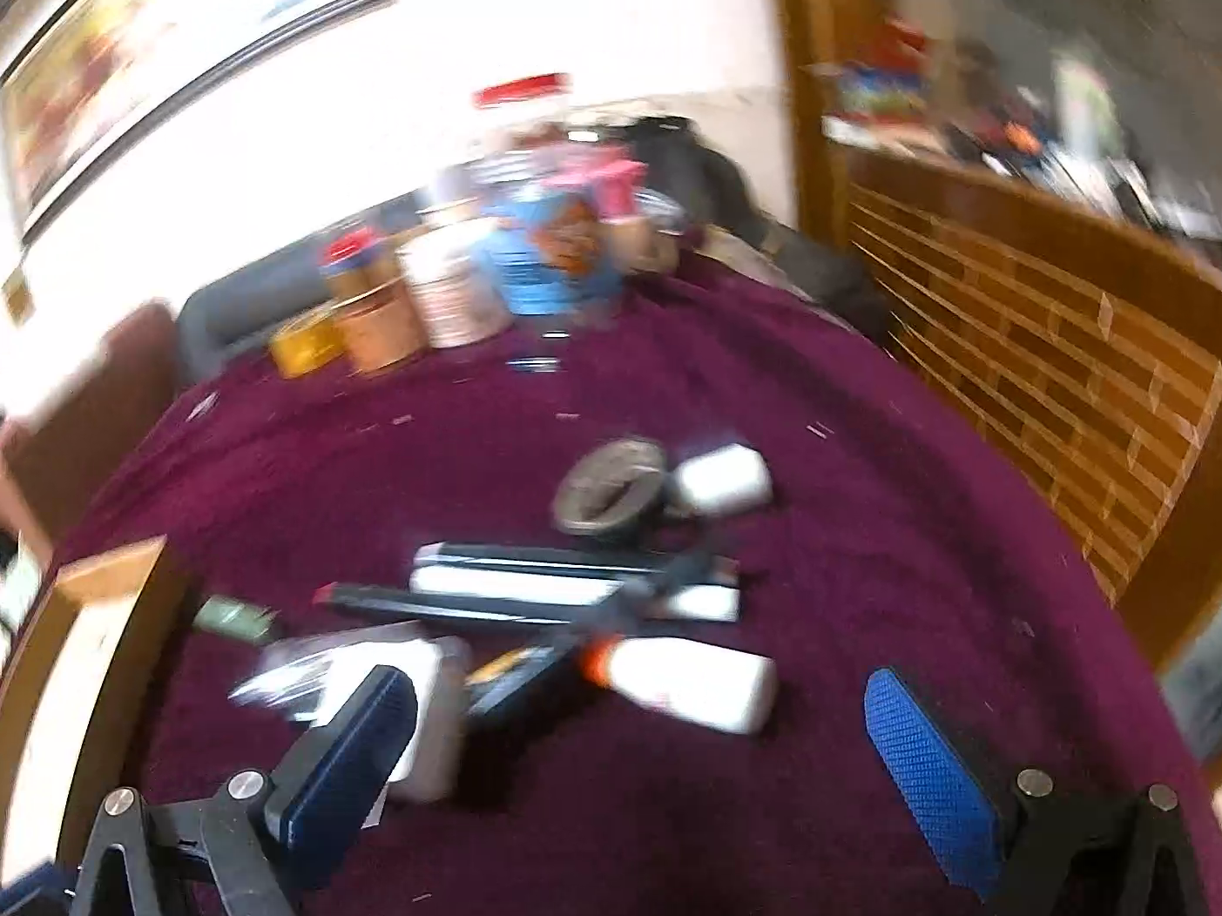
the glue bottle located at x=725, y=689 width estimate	2.5 centimetres
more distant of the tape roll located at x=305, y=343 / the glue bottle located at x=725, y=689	the tape roll
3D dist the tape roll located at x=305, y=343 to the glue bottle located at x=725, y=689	58.0 centimetres
